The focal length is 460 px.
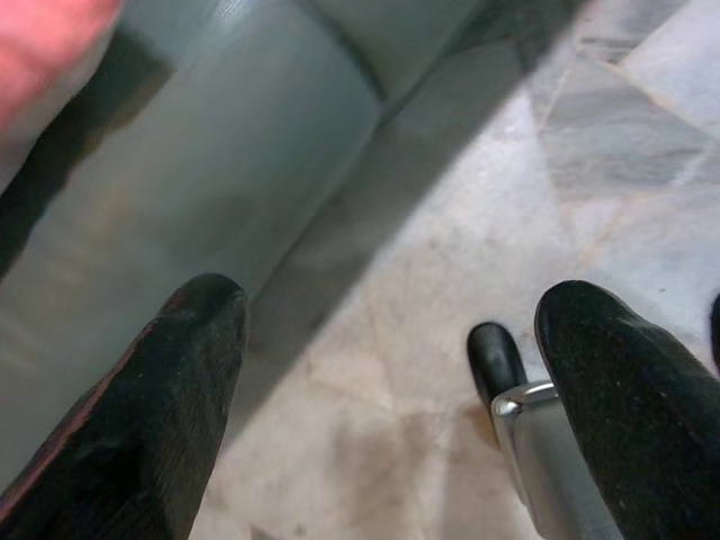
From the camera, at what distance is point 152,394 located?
62mm

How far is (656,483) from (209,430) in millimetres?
69

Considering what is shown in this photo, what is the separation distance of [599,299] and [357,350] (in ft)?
1.991

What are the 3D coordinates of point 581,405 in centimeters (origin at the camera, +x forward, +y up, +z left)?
(8.4, -2.5, -4.0)

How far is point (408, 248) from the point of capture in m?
0.663

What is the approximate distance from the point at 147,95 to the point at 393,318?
47.3 cm

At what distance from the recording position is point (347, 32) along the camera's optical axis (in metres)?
0.283

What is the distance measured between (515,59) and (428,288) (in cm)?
33.8

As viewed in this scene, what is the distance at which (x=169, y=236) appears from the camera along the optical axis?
0.293 meters

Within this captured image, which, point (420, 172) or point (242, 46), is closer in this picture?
point (242, 46)

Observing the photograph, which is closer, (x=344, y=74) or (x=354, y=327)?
(x=344, y=74)

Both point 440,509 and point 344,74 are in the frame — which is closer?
point 344,74

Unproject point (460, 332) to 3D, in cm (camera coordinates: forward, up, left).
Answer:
(65.2, -8.9, -14.1)

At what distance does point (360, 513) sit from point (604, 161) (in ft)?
2.004

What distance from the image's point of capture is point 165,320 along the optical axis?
0.080 m

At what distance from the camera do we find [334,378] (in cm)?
69.0

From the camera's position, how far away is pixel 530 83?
0.626 m

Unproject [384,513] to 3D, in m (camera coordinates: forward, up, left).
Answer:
(0.683, -0.363, -0.035)

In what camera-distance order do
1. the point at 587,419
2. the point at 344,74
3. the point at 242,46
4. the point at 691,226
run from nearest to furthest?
the point at 587,419 → the point at 242,46 → the point at 344,74 → the point at 691,226

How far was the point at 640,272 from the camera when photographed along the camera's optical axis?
0.607 m

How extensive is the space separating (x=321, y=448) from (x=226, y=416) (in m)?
0.655

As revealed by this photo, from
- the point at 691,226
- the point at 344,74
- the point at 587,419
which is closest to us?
the point at 587,419

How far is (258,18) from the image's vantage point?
0.262 metres
